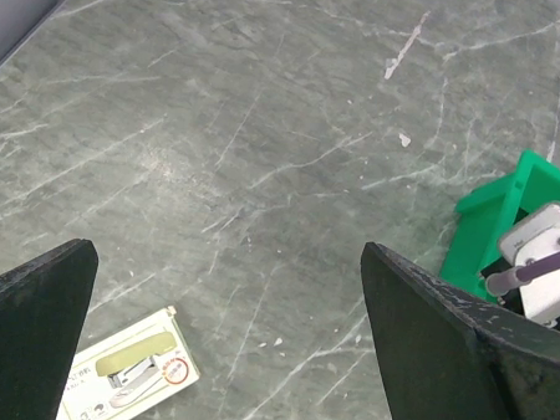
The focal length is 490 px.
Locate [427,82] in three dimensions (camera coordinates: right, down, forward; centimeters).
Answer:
(14.7, -12.8, 49.3)

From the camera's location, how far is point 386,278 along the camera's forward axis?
0.456 ft

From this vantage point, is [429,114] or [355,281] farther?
[429,114]

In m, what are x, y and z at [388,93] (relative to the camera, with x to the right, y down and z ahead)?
(0.105, -0.113, 0.477)

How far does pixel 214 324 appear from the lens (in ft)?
1.237

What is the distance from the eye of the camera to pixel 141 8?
0.429 meters

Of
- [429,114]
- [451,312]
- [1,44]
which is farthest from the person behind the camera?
[429,114]

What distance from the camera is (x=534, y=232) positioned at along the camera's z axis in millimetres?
278

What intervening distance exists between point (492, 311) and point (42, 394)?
10.4cm

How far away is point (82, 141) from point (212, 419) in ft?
0.784

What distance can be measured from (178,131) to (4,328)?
0.328 metres

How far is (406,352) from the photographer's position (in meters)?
0.124

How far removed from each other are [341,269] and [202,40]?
239mm

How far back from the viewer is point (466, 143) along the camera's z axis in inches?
19.16

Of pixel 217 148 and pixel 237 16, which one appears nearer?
pixel 217 148

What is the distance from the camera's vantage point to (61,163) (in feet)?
1.232

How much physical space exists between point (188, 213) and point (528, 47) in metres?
0.418

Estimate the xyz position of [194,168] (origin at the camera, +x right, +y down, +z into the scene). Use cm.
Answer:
(-7.2, -3.5, 40.5)

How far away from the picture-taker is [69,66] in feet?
1.302

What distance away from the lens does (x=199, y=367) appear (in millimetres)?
366

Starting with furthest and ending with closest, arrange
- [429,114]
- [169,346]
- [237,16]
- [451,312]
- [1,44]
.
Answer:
[429,114], [237,16], [1,44], [169,346], [451,312]

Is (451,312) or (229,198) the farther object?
(229,198)

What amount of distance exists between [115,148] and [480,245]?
30.0 cm
